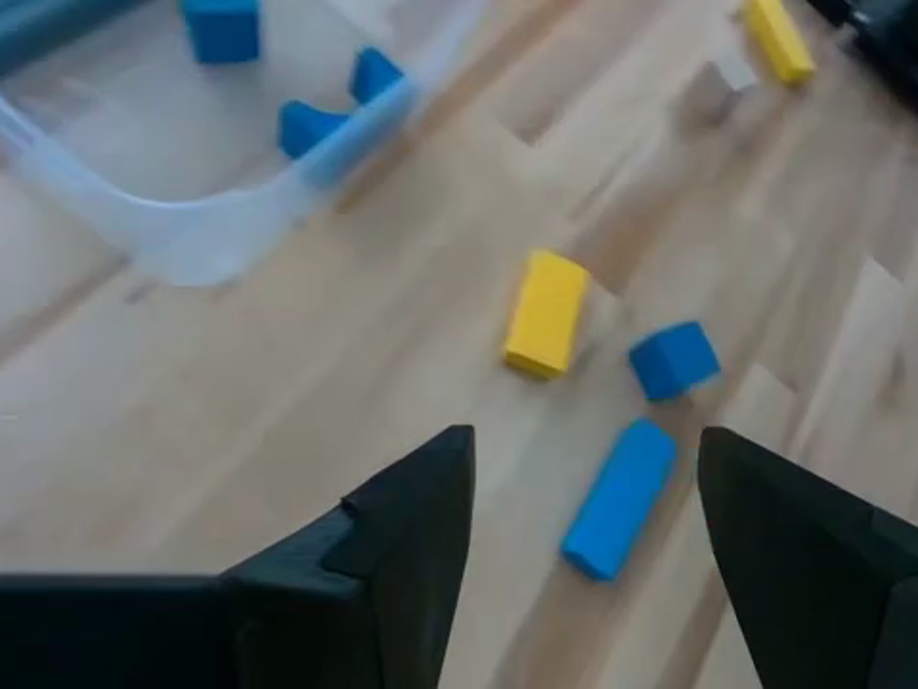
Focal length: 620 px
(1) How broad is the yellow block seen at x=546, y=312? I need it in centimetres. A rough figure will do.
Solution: 3 centimetres
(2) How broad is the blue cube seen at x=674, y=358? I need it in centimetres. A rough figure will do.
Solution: 4 centimetres
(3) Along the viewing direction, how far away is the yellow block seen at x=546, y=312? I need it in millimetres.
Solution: 306 millimetres
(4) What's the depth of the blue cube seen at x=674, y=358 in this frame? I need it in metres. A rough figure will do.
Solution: 0.31 metres
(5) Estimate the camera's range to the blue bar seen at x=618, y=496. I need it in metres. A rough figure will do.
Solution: 0.29 metres
